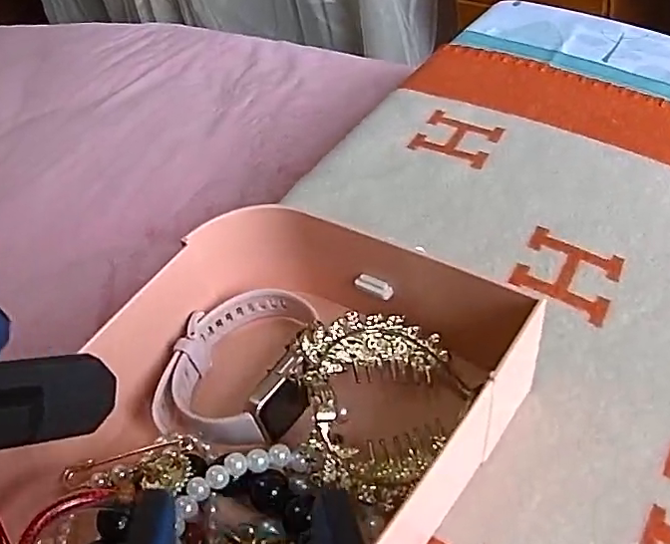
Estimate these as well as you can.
Operator: How far is pixel x=141, y=210 from where the picture was taken?
Robot: approx. 56.3 cm
Operator: How far is pixel x=534, y=185 from where the picture was taken?
Robot: approx. 30.1 cm
Operator: How far is pixel x=382, y=472 from where the picture was taken?
Robot: approx. 19.3 cm
Operator: How far is pixel x=516, y=529 from where the picture was taken?
Robot: approx. 18.1 cm
Operator: How far is pixel x=416, y=479 from where the picture was taken?
Robot: approx. 19.1 cm
Operator: How far is pixel x=13, y=116 from where the picture was taken?
Robot: approx. 80.9 cm
